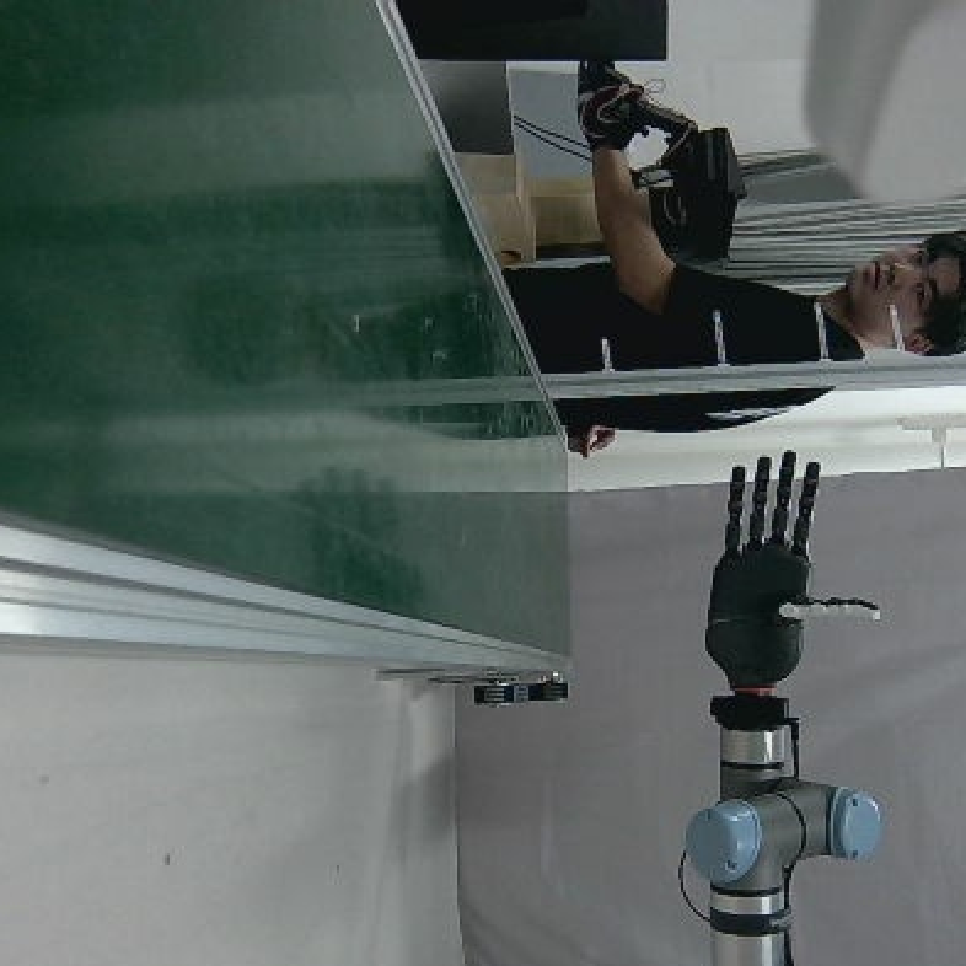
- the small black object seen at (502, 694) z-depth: 136 centimeters.
